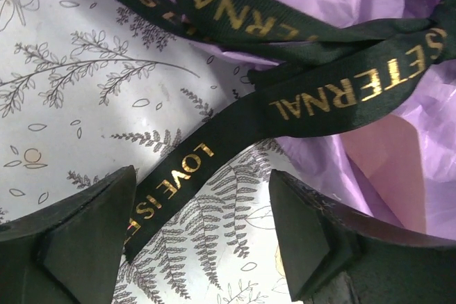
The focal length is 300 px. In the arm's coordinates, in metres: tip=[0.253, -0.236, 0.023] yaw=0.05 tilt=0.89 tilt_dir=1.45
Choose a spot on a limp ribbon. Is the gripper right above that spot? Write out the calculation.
Limp ribbon: pixel (320, 95)
Going straight down, the gripper lands at: (198, 175)
Error right in the image ≈ 0.033 m
Error up in the image ≈ 0.034 m
Image right, in the arm's axes = (cos(yaw), sin(yaw)) = (cos(0.05), sin(0.05)) = (0.999, 0.050)
Image up, in the arm's axes = (-sin(yaw), cos(yaw)) = (-0.050, 0.999)
Move = error right × image right + error up × image up = 0.033 × (0.999, 0.050) + 0.034 × (-0.050, 0.999) = (0.031, 0.036) m
Goal = tip + move = (0.253, -0.236) + (0.031, 0.036) = (0.284, -0.200) m
Length of the move = √(0.031² + 0.036²) = 0.048 m
Lined up (within 0.02 m)? 0.048 ≥ 0.02, so no
